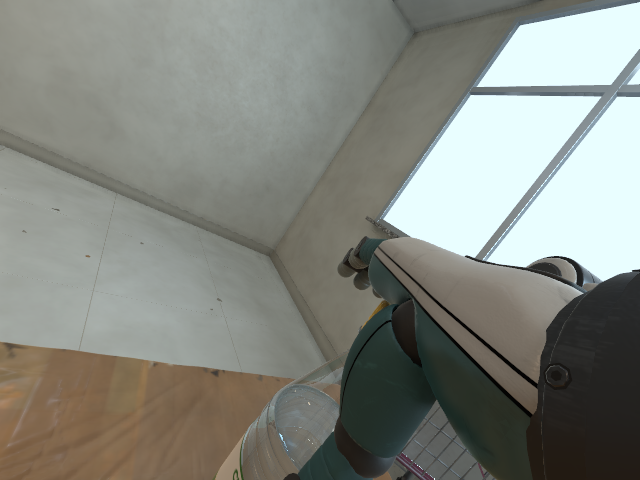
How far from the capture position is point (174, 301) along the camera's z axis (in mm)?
1548

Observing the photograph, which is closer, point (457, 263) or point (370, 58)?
point (457, 263)

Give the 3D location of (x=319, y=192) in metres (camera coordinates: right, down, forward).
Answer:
(-0.005, -0.491, 2.897)

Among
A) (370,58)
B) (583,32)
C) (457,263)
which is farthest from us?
(370,58)

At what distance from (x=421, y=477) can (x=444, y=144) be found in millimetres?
1822

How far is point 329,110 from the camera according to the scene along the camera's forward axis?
2.73m

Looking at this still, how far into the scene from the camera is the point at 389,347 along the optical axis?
83mm

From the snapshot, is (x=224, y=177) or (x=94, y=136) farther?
(x=224, y=177)

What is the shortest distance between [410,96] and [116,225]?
8.093 ft

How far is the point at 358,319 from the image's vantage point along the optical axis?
1.87 meters

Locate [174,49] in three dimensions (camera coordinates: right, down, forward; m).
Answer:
(-1.073, -1.405, 2.067)

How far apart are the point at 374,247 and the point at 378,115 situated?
2.80m

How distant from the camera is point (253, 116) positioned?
2476 millimetres

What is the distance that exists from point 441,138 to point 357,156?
2.803ft

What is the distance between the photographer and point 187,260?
201.9 centimetres

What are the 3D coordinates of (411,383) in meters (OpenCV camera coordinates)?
(0.026, 0.041, 0.080)

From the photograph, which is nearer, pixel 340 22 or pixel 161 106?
pixel 161 106

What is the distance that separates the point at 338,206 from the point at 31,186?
209.7 cm

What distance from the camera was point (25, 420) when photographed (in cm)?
19.4

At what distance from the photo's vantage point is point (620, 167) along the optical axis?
1.16 m

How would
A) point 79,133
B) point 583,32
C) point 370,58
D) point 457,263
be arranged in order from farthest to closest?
point 370,58, point 79,133, point 583,32, point 457,263

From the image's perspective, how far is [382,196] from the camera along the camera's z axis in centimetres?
216.6

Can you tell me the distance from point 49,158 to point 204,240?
3.945 feet
